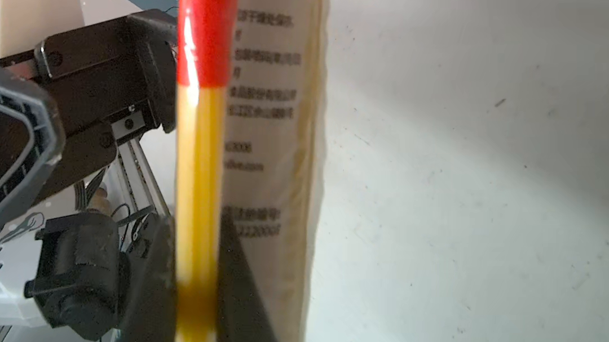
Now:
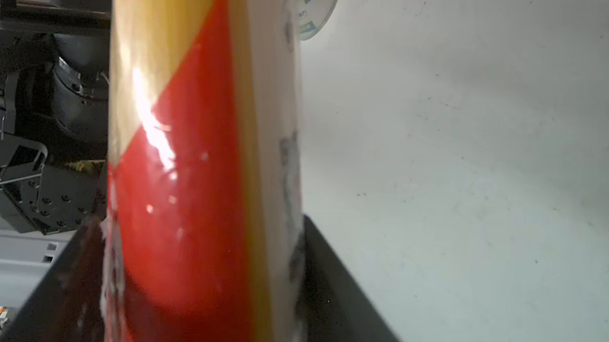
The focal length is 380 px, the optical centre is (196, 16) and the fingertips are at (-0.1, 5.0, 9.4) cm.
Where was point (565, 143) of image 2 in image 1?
[445, 193]
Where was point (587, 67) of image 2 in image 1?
[472, 135]
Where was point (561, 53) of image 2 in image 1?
[455, 118]
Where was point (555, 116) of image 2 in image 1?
[442, 169]
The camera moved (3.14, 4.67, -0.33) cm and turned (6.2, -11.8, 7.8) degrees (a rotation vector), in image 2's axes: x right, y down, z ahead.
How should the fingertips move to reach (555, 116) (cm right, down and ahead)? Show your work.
Match in image 1: (442, 169)
Lens distortion: small, but non-square pixels can throw off triangulation
Depth by eye ≈ 22.1 cm
Right of the camera ≈ 21.0 cm
Down from the camera ≈ 5.5 cm
Offset = (right, down, depth) - fingertips = (21.0, 5.5, 22.1) - (-0.1, 5.0, 9.4) = (21.1, 0.5, 12.7) cm
Between the fingers? no
